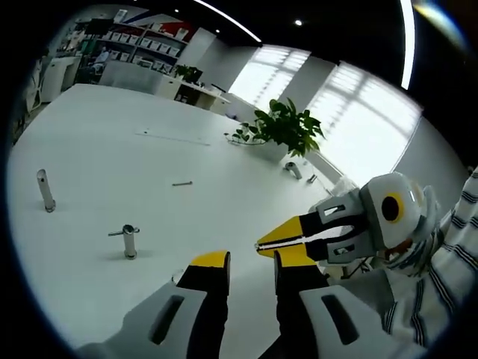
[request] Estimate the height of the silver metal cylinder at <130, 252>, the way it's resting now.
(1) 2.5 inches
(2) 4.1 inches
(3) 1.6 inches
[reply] (1) 2.5 inches
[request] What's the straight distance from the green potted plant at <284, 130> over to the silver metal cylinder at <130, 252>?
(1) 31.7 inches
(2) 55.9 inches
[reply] (1) 31.7 inches
